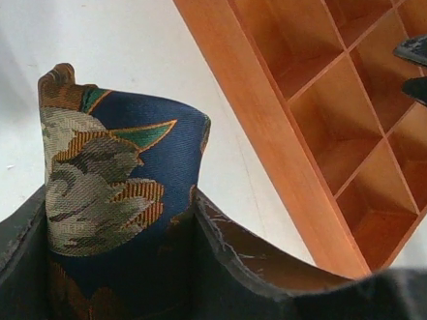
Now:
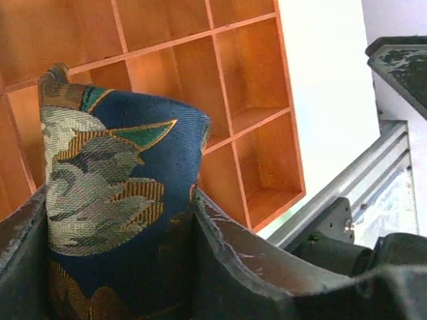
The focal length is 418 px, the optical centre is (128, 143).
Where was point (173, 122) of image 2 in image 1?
moved
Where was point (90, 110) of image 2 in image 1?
moved
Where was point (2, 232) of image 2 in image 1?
on the gripper
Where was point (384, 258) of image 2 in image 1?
out of view
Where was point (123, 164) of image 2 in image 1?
moved
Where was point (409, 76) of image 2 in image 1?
out of view
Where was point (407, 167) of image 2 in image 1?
out of view
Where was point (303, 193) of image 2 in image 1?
out of view
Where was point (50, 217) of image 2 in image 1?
on the gripper
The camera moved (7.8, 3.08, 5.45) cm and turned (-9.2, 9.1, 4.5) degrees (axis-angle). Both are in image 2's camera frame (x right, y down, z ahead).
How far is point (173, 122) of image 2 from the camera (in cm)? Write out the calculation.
Match in image 1: it moved, so can't triangulate
Estimated depth ≈ 10.1 cm
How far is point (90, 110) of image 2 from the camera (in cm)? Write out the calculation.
Match in image 1: it moved, so can't triangulate
Estimated depth ≈ 9.8 cm
